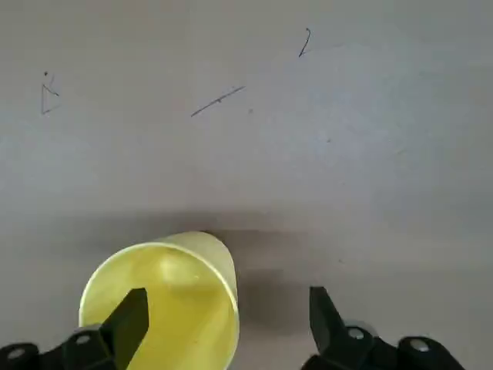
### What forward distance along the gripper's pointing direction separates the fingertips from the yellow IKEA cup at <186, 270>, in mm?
57

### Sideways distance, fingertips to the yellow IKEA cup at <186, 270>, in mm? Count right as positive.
-36

